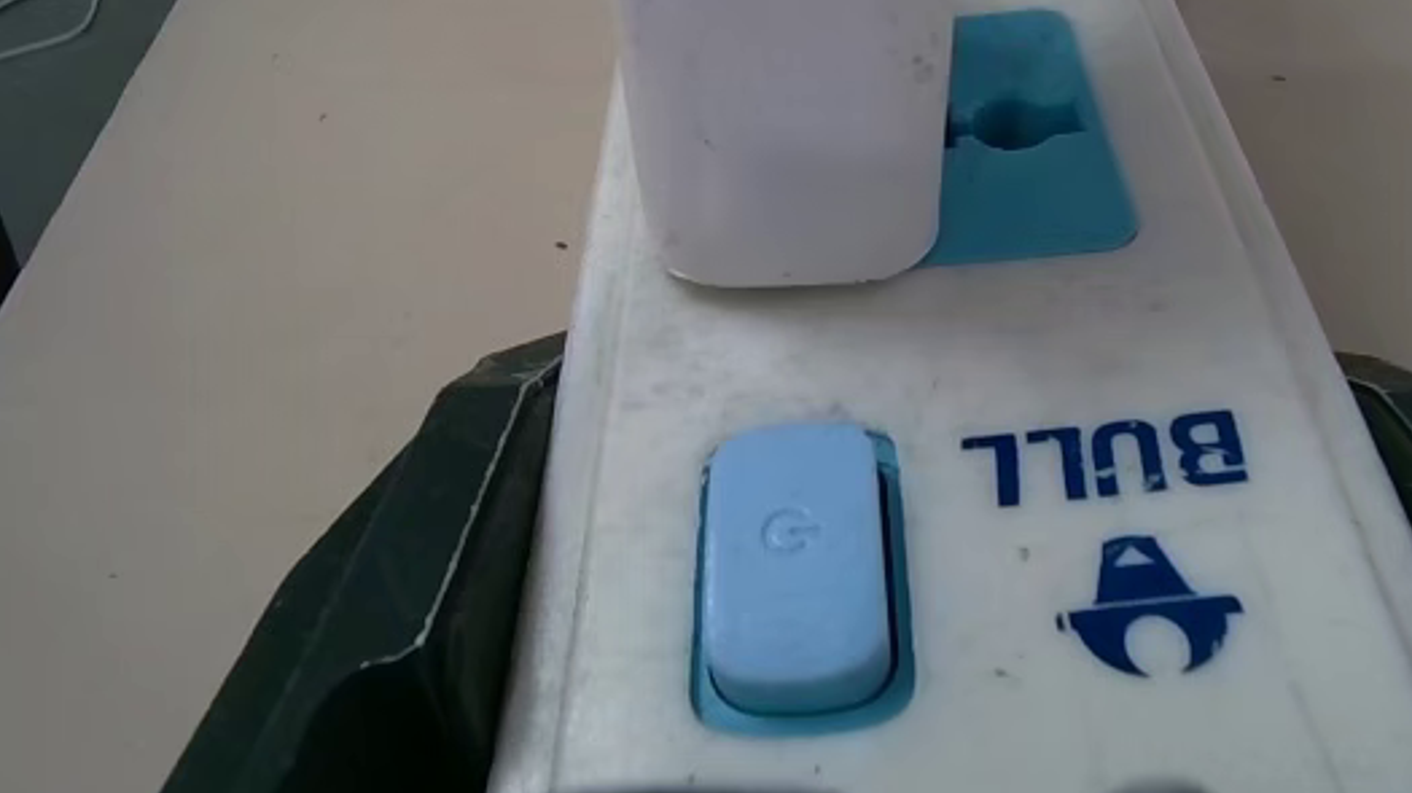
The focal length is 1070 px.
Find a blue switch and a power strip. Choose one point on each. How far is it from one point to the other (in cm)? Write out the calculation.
Blue switch: pixel (789, 565), depth ≈ 6.4 cm
Power strip: pixel (1071, 297), depth ≈ 7.8 cm
Difference across the image ≈ 2.6 cm
Depth difference = 7.8 - 6.4 = 1.4 cm
Distance = √(difference across the image² + depth difference²) = √(2.6² + 1.4²) = 3.0 cm
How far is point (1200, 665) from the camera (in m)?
0.062
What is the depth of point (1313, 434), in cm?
7.0
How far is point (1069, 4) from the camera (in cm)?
10.2
